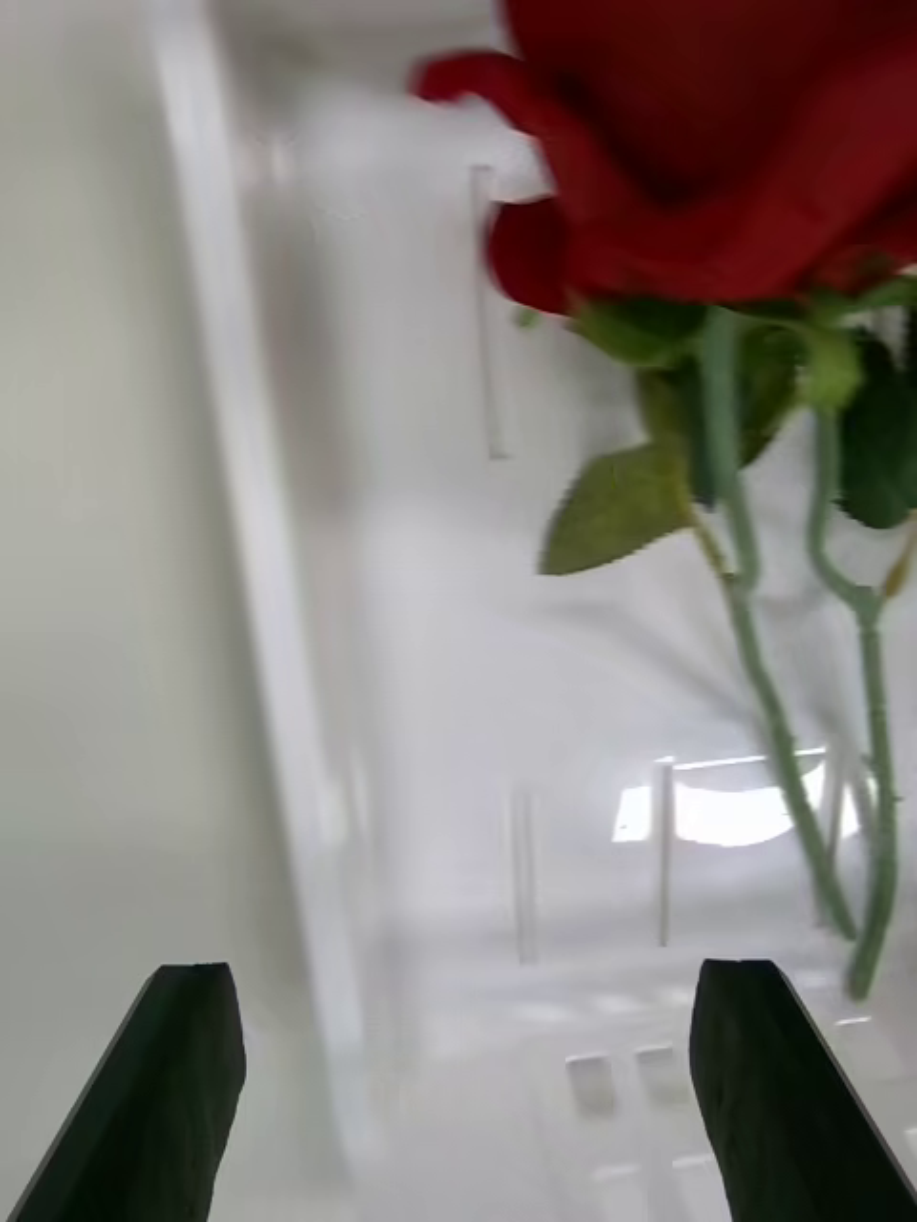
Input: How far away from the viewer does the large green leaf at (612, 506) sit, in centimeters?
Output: 22.2cm
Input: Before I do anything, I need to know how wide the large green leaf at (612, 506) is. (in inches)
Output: 1.6in
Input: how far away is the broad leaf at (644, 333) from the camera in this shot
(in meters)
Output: 0.180m
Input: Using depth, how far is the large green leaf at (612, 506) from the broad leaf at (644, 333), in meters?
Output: 0.055m
